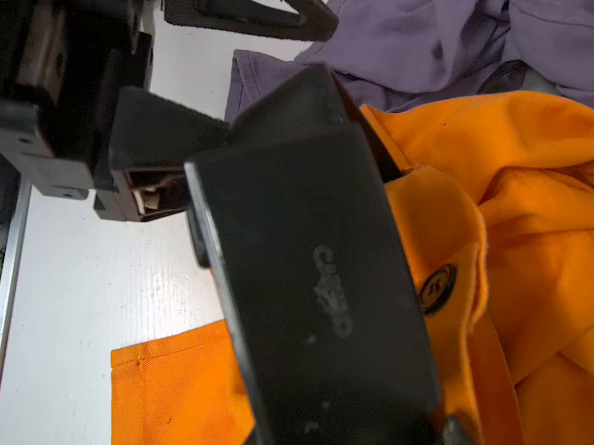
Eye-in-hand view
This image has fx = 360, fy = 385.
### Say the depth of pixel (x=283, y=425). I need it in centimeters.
The depth is 7.2cm.

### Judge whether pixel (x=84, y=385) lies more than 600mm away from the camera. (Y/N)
N

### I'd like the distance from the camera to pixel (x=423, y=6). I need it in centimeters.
35.6cm.

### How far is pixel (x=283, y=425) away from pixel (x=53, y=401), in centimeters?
Looks like 31.3cm.

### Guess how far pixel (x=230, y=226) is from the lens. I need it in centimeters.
Its depth is about 7.5cm.

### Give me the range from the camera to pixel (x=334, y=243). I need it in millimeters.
About 76mm.

